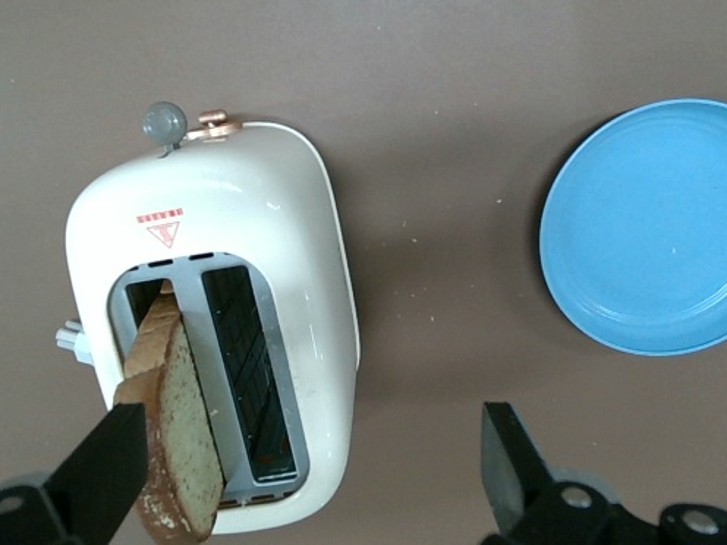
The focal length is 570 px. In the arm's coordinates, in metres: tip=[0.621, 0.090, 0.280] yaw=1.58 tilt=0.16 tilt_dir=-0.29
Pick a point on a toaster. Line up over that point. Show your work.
Toaster: pixel (289, 267)
Where the gripper would land: (355, 191)
Gap right in the picture ≈ -0.027 m
Gap up in the picture ≈ -0.002 m
Picture right, in the arm's axes = (cos(yaw), sin(yaw)) = (cos(1.58), sin(1.58)) = (-0.009, 1.000)
Picture up, in the arm's axes = (-sin(yaw), cos(yaw)) = (-1.000, -0.009)
Move = gap right × picture right + gap up × picture up = -0.027 × (-0.009, 1.000) + (-0.002) × (-1.000, -0.009) = (0.002, -0.027) m
New position = tip + move = (0.621, 0.090) + (0.002, -0.027) = (0.623, 0.063) m
Length of the move = √(0.002² + (-0.027)²) = 0.027 m
Lined up before moving (within 0.02 m)? 0.027 ≥ 0.02, so no
